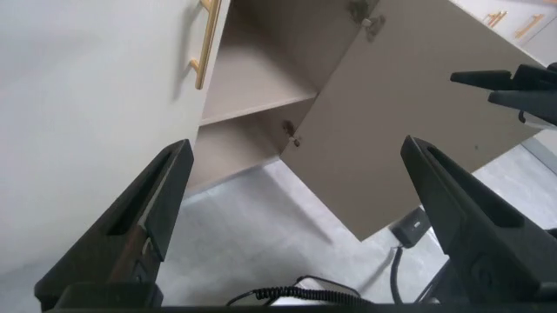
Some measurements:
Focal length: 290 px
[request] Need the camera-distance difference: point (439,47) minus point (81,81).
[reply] Approx. 8.6 inches.
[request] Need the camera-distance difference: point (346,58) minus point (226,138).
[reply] Approx. -9.9 inches.
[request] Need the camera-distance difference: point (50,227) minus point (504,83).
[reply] Approx. 6.6 inches.
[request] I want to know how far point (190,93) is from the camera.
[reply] Approx. 19.0 inches.
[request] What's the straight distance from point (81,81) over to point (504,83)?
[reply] Approx. 21.7 inches.
